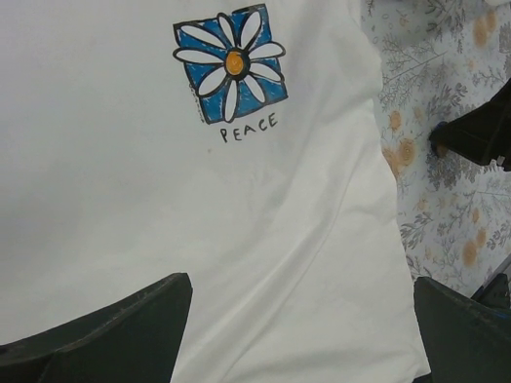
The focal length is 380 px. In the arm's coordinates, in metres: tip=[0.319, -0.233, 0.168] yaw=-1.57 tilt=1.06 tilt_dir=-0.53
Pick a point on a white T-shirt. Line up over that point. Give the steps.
White T-shirt: pixel (196, 136)
Where the gripper would land: (160, 259)
Gap right in the picture ≈ 0.024 m
Gap up in the picture ≈ 0.085 m
Picture right, in the arm's axes = (cos(yaw), sin(yaw)) = (cos(-1.57), sin(-1.57)) = (0.001, -1.000)
Picture up, in the arm's axes = (-sin(yaw), cos(yaw)) = (1.000, 0.001)
Move = gap right × picture right + gap up × picture up = 0.024 × (0.001, -1.000) + 0.085 × (1.000, 0.001) = (0.085, -0.024) m
New position = tip + move = (0.319, -0.233) + (0.085, -0.024) = (0.404, -0.257) m
Length of the move = √(0.085² + (-0.024)²) = 0.088 m
Lined up before moving (within 0.02 m)? 0.088 ≥ 0.02, so no
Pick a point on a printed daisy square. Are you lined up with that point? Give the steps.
Printed daisy square: pixel (228, 53)
Where the gripper would land: (160, 259)
Gap right in the picture ≈ 0.046 m
Gap up in the picture ≈ 0.149 m
Picture right, in the arm's axes = (cos(yaw), sin(yaw)) = (cos(-1.57), sin(-1.57)) = (0.001, -1.000)
Picture up, in the arm's axes = (-sin(yaw), cos(yaw)) = (1.000, 0.001)
Move = gap right × picture right + gap up × picture up = 0.046 × (0.001, -1.000) + 0.149 × (1.000, 0.001) = (0.149, -0.046) m
New position = tip + move = (0.319, -0.233) + (0.149, -0.046) = (0.468, -0.279) m
Length of the move = √(0.149² + (-0.046)²) = 0.156 m
Lined up (within 0.02 m)? 0.156 ≥ 0.02, so no
